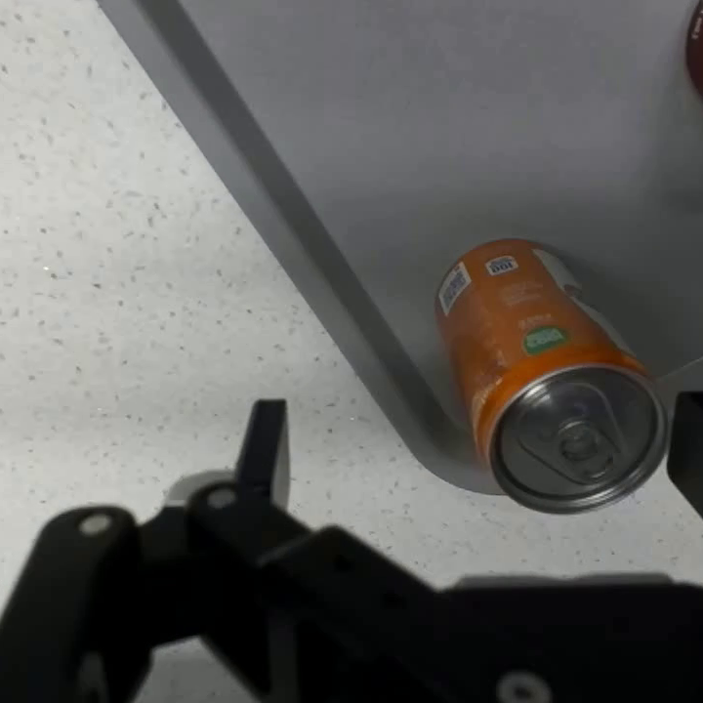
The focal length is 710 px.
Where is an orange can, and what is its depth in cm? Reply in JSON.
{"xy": [524, 323], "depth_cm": 22.2}
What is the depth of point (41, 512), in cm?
34.8
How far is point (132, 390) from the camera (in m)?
0.32
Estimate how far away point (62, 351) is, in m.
0.31
